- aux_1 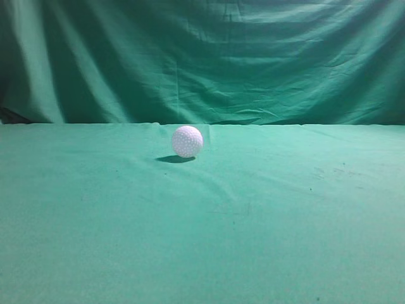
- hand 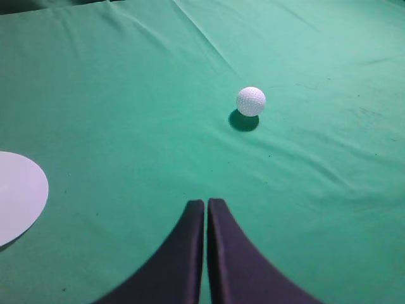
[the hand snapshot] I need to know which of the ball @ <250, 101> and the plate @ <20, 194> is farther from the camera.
It's the ball.
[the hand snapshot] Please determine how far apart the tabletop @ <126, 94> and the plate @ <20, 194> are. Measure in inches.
Best guess: 7.5 inches.
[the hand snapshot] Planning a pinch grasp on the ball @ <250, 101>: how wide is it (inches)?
About 1.5 inches, judging by the image.
